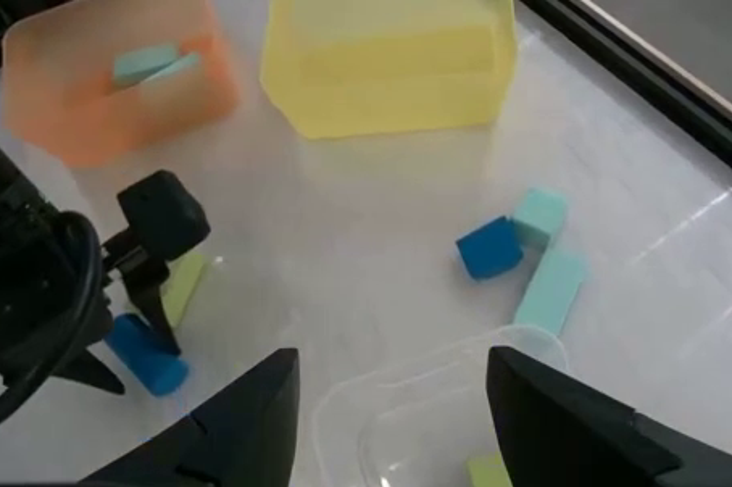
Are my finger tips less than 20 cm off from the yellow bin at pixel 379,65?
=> No
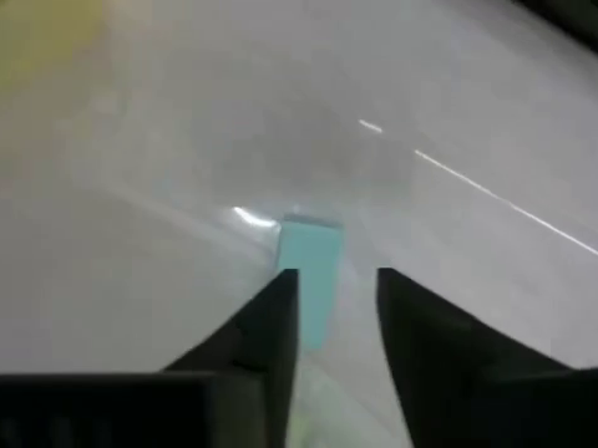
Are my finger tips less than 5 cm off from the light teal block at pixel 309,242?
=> No
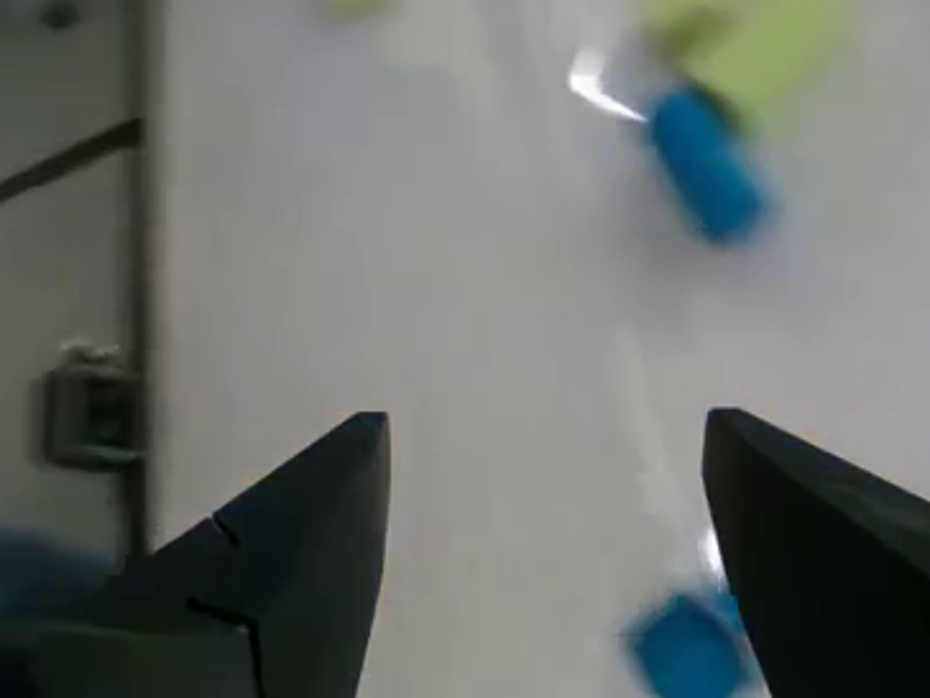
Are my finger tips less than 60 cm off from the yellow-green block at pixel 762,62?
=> Yes
